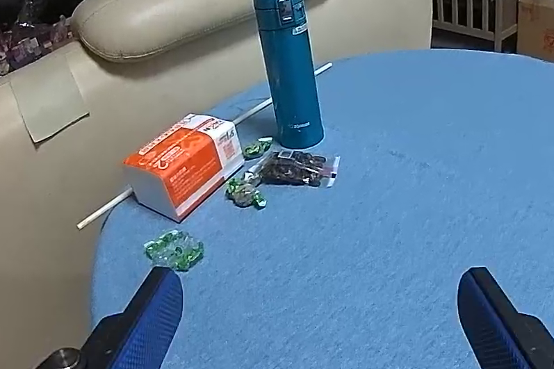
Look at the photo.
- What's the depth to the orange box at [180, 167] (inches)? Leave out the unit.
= 18.5
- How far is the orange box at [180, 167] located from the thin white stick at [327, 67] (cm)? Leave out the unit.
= 43.4
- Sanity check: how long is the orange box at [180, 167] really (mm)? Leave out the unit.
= 152
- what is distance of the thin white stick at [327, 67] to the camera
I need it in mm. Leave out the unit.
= 819
